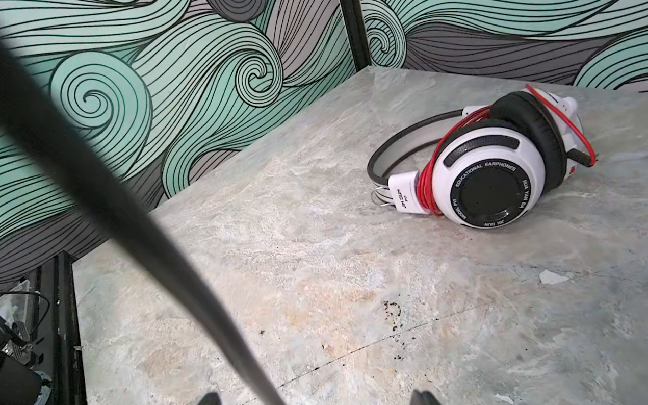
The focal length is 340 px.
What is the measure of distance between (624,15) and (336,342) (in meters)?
0.514

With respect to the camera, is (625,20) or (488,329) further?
(625,20)

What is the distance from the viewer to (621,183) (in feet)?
1.165

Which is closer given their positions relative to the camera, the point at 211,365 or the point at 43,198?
the point at 211,365

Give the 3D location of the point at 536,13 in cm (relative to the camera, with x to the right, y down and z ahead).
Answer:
(31.1, -25.9, 52.1)

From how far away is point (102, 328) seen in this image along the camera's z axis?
431mm

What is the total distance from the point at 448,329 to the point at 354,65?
0.699 m

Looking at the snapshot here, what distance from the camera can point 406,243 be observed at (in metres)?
0.383

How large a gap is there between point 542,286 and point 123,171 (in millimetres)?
663

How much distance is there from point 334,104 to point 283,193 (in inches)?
10.61

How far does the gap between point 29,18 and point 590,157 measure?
28.36 inches

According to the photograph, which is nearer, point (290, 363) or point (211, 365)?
point (290, 363)

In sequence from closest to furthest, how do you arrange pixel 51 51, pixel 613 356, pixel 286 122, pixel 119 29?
1. pixel 613 356
2. pixel 51 51
3. pixel 119 29
4. pixel 286 122

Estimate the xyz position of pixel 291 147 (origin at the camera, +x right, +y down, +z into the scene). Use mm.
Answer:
(-59, -95, 635)

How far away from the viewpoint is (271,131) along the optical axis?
71.6 centimetres

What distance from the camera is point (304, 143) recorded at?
2.081 feet

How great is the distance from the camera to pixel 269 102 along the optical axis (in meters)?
0.759

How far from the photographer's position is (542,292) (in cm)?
29.7

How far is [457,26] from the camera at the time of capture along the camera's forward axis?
62.9 centimetres

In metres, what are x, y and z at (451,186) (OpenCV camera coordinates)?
(0.119, -0.014, 0.327)

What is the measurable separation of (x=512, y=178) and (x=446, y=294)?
0.113m

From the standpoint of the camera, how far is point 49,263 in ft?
1.940

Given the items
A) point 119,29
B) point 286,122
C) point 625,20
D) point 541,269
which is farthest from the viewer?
point 286,122
